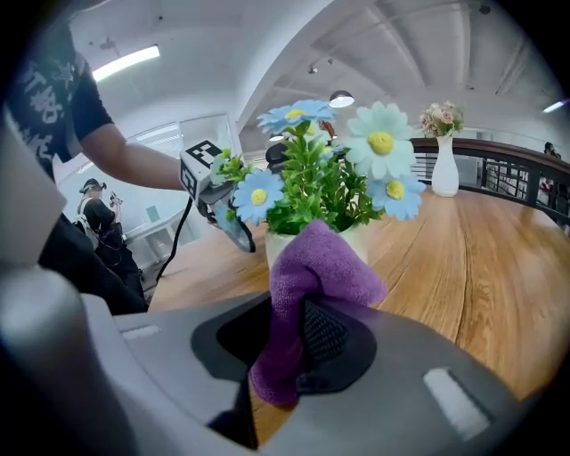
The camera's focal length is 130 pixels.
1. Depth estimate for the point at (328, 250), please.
The picture puts the point at (328, 250) at a depth of 0.10 m.
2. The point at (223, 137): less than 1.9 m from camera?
no
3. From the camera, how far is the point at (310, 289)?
By my estimate, the point at (310, 289) is 0.10 m from the camera.
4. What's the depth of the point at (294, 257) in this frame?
The picture puts the point at (294, 257) at a depth of 0.10 m.
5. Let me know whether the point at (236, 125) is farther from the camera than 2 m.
yes
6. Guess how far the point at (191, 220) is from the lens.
Seen from the camera, the point at (191, 220) lies at a depth of 2.27 m.
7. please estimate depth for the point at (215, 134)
Measured from the camera, the point at (215, 134) is 2.26 m away.
